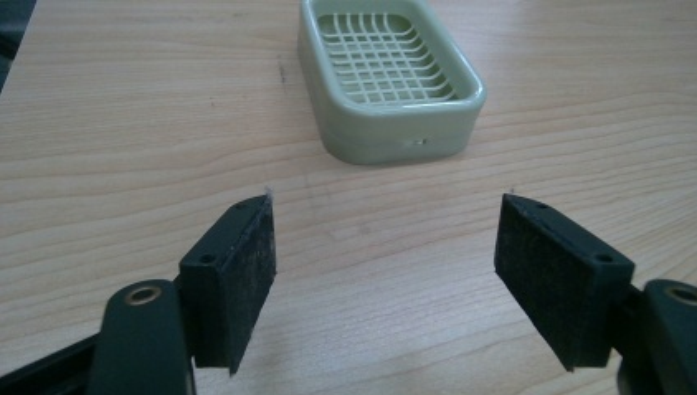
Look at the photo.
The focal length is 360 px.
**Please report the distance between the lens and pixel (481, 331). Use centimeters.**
~14.4 centimeters

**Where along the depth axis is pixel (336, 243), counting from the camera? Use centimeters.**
~16.1 centimeters

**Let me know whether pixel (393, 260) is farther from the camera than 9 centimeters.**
yes

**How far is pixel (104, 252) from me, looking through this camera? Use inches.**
~5.8 inches

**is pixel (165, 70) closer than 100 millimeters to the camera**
no

